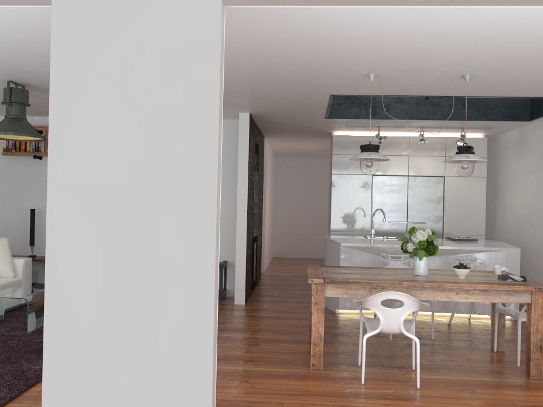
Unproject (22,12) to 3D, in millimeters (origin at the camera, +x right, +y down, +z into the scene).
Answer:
(-1580, -1212, 3297)

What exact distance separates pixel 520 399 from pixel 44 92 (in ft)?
17.9

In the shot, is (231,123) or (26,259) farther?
(231,123)

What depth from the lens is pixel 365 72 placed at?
456 centimetres

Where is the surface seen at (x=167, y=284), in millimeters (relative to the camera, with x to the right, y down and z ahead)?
(-471, 370, 2361)

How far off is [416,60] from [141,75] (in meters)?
2.57

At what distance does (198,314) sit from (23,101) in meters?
3.98

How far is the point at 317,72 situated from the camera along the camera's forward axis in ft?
15.2

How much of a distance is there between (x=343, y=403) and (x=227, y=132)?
15.3 ft

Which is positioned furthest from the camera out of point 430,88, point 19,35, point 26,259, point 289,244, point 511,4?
point 289,244

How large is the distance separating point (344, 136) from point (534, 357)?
481 centimetres

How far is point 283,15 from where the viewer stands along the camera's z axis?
3235 mm

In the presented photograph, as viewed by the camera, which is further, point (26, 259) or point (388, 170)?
point (388, 170)

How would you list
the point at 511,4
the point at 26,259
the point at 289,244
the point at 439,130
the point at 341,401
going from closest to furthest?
the point at 511,4, the point at 341,401, the point at 26,259, the point at 439,130, the point at 289,244

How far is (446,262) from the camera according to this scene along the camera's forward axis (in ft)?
20.7

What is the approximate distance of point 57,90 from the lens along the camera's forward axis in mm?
2394

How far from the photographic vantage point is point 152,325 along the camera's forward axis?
7.76ft

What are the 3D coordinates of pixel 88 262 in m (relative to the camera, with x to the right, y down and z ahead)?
(-0.84, 0.27, 2.38)

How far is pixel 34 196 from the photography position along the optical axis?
7540mm

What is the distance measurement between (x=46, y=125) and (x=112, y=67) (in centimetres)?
576

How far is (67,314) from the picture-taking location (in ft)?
7.84

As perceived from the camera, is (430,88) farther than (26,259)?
No

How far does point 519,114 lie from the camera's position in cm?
686
